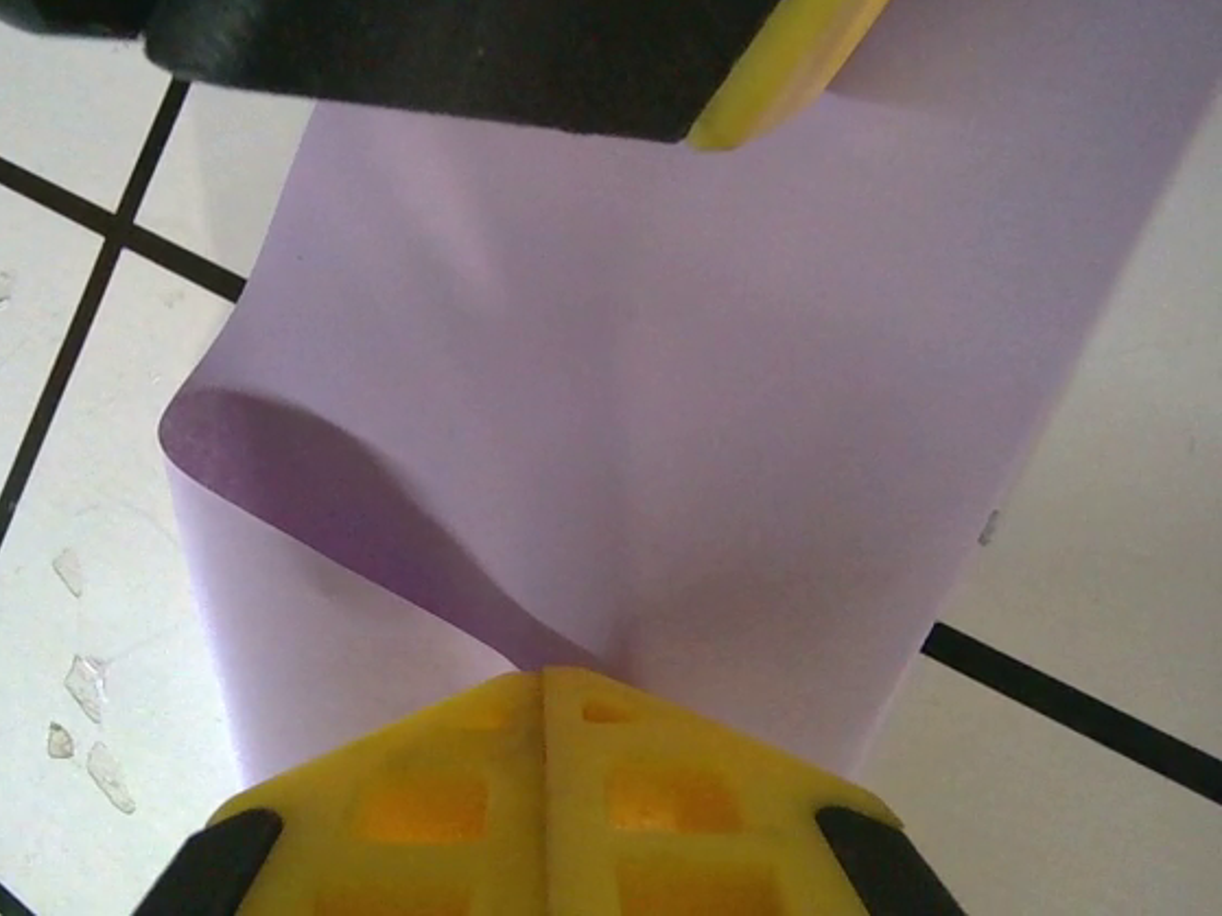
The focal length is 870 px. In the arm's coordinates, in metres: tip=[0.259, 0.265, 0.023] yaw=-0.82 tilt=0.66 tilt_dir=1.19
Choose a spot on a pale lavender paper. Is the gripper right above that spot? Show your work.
Pale lavender paper: at (676, 418)
Where the gripper would land: (572, 695)
Gap right in the image ≈ 0.014 m
Gap up in the image ≈ 0.032 m
Image right, in the arm's axes = (cos(yaw), sin(yaw)) = (cos(-0.82), sin(-0.82)) = (0.682, -0.731)
Image up, in the arm's axes = (-sin(yaw), cos(yaw)) = (0.731, 0.682)
Move = gap right * image right + gap up * image up = 0.014 * (0.682, -0.731) + 0.032 * (0.731, 0.682) = (0.033, 0.012) m
New position = tip + move = (0.259, 0.265) + (0.033, 0.012) = (0.292, 0.277) m
Distance to move = sqrt(0.033^2 + 0.012^2) = 0.035 m
Lined up (within 0.02 m)? 0.035 >= 0.02, so no
